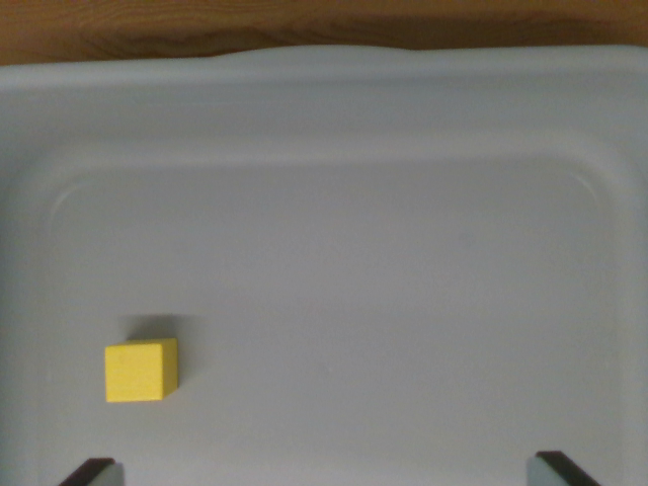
For a person standing where the camera is and facing the same way, which hand, right or left, is nearer to the small yellow cube near (141, 371)?
Left.
To move the small yellow cube near (141, 371) farther from the middle of the picture, which way would it have to go, left or right?
Left.
